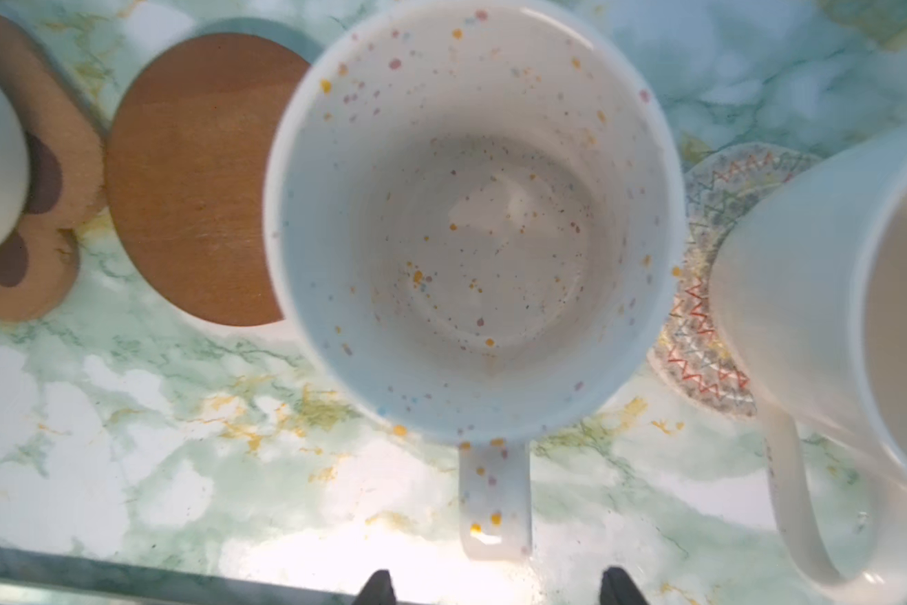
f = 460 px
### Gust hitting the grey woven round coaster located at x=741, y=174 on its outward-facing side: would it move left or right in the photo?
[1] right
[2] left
[2]

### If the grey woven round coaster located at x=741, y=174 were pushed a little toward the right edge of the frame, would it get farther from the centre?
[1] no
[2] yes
[2]

